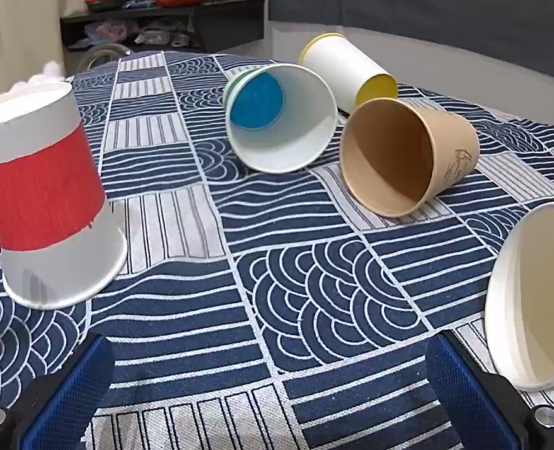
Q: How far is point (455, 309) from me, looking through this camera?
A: ~171mm
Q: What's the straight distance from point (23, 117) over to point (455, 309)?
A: ~205mm
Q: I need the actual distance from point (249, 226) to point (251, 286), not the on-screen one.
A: ~47mm
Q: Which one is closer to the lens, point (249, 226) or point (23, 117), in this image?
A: point (23, 117)
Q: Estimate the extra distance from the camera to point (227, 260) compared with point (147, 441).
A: ~79mm
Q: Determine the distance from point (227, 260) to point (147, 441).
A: ~99mm
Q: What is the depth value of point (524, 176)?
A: ~291mm
